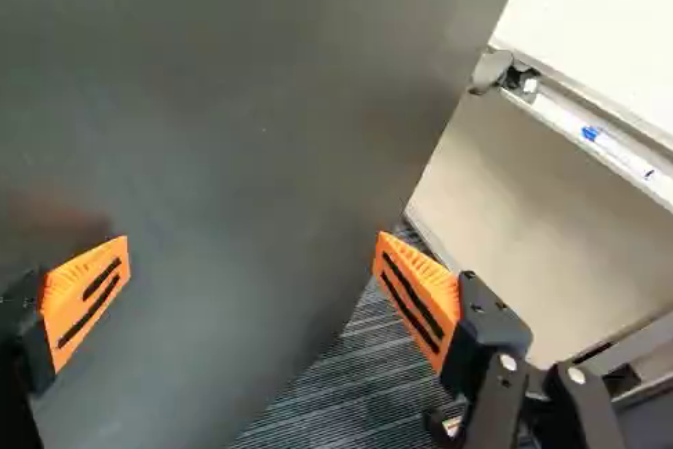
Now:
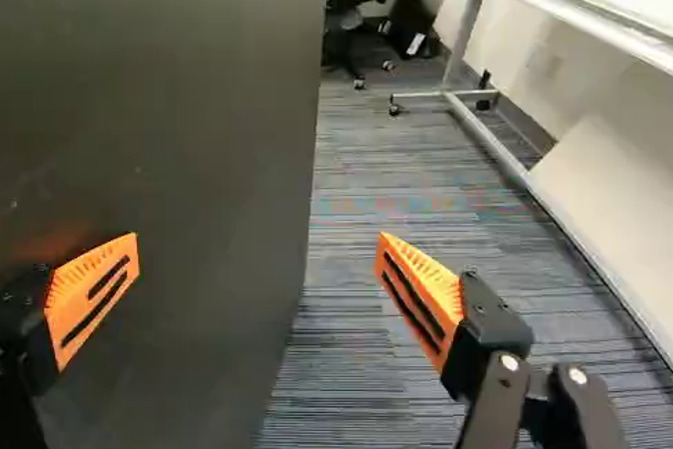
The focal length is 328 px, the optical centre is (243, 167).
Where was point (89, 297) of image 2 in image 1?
on the gripper
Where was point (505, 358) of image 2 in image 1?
on the gripper
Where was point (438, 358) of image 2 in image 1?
on the gripper
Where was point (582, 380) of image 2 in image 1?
on the gripper
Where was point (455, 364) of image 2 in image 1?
on the gripper
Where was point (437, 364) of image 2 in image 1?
on the gripper
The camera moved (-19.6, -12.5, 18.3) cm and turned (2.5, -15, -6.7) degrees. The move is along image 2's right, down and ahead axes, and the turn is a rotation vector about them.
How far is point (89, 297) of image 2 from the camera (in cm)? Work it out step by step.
Match in image 1: it moves with the camera, so can't triangulate
Estimated depth ≈ 14.7 cm
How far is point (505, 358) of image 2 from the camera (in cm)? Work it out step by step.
Match in image 1: it moves with the camera, so can't triangulate
Estimated depth ≈ 10.3 cm
